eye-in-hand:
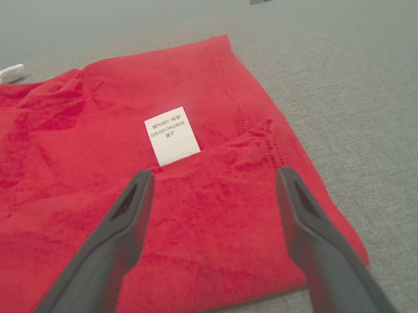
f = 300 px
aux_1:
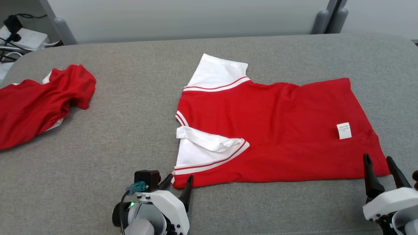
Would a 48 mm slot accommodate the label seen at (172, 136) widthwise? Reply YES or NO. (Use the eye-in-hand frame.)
YES
